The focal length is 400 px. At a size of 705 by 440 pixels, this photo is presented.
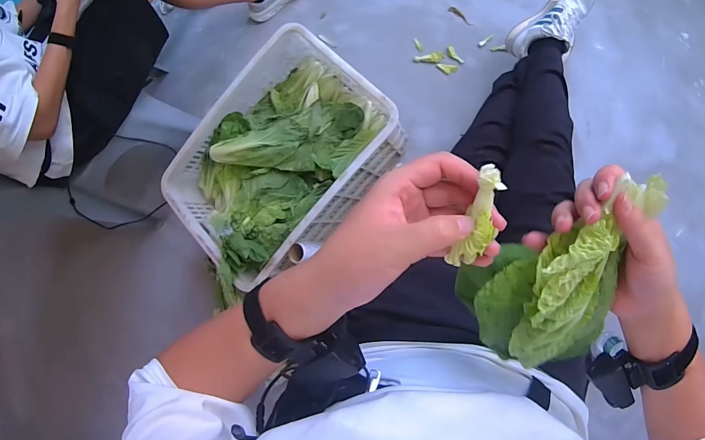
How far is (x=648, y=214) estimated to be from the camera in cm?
22.6

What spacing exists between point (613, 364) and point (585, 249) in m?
0.152

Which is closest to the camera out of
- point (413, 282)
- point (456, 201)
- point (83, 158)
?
point (456, 201)

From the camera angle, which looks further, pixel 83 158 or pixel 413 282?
pixel 83 158

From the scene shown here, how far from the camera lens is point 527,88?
0.776m

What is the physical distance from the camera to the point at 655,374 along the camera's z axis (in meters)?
0.261

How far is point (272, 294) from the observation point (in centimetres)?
30.2

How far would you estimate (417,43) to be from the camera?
1050 millimetres

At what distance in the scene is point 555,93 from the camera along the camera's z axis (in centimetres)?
72.1

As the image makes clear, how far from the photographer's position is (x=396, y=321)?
50.6 centimetres

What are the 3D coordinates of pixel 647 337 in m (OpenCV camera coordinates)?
(0.241, 0.116, 0.262)

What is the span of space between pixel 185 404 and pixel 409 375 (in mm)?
239

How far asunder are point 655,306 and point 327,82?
853 mm

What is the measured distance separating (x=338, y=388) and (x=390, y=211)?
0.245 metres

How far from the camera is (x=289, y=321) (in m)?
0.303

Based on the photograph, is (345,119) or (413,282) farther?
(345,119)

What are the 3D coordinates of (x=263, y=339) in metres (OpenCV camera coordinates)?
(-0.075, 0.098, 0.310)

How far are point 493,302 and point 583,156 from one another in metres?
0.848

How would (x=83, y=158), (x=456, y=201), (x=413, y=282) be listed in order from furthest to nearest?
(x=83, y=158) > (x=413, y=282) > (x=456, y=201)

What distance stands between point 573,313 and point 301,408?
0.304m

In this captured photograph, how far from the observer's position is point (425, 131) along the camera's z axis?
3.452ft

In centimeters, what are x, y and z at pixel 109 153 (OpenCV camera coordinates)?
(-62.4, -12.9, 85.9)

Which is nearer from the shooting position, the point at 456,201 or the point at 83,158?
the point at 456,201
